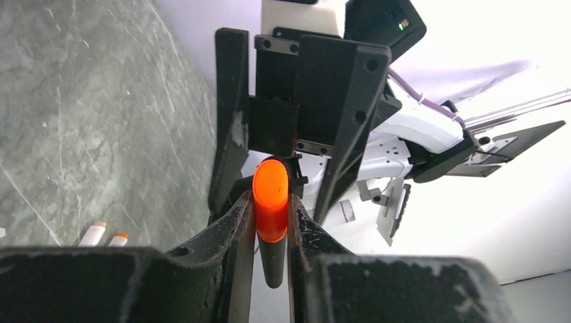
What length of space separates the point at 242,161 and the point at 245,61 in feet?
0.23

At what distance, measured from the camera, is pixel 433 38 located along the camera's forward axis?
67.2cm

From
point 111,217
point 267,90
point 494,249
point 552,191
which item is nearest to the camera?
point 267,90

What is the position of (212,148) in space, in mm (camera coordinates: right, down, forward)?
(-140, -29, 565)

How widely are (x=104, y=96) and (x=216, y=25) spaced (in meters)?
0.36

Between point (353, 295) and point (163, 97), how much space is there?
47.7 cm

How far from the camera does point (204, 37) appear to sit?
0.62 metres

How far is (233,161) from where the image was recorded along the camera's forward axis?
0.20 m

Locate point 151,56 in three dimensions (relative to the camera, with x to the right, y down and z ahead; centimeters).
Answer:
(-20.8, -16.6, 45.0)

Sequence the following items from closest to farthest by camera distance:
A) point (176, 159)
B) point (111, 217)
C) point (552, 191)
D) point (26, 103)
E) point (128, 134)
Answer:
1. point (26, 103)
2. point (111, 217)
3. point (128, 134)
4. point (176, 159)
5. point (552, 191)

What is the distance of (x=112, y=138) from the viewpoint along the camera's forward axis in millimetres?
320

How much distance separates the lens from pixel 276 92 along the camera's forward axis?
21.0cm

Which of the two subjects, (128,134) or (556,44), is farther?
(556,44)

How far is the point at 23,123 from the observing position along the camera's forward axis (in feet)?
0.76

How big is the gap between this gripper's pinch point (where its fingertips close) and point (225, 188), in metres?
0.06

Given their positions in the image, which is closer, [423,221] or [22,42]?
[22,42]

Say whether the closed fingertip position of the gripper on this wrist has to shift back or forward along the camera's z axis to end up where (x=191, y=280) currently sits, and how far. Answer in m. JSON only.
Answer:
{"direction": "back", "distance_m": 0.104}

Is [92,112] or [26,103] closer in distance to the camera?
[26,103]

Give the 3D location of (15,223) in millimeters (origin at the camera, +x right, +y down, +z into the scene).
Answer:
(-192, 43, 205)

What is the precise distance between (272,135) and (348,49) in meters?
0.08

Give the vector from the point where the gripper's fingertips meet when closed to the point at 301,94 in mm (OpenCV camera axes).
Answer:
(18, -67, 59)

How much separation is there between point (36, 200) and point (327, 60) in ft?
0.80

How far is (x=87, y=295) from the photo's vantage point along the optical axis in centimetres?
3.1

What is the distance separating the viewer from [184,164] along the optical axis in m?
0.45

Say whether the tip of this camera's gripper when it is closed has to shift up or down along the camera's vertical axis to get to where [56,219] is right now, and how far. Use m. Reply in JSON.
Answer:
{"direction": "down", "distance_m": 0.028}

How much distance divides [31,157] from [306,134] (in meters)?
0.22

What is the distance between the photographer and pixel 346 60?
0.19 m
